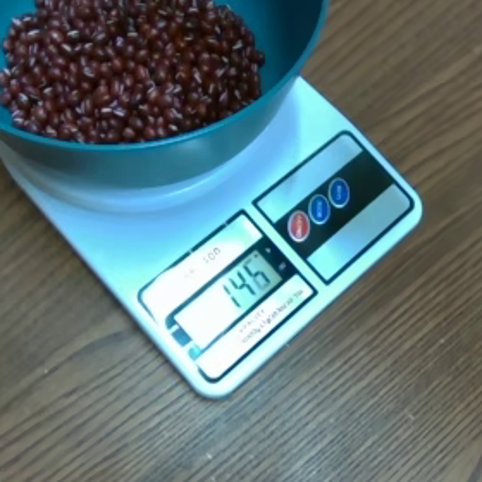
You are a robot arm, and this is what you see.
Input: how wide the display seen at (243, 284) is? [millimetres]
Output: Somewhere near 20 millimetres.
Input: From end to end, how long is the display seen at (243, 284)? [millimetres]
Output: 51 millimetres, roughly.
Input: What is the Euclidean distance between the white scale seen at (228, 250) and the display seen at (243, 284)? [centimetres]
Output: The distance is about 1.9 centimetres.
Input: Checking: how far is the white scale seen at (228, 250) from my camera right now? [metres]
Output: It's 0.271 metres away.
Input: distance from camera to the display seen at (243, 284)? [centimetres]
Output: I'd say 26.8 centimetres.
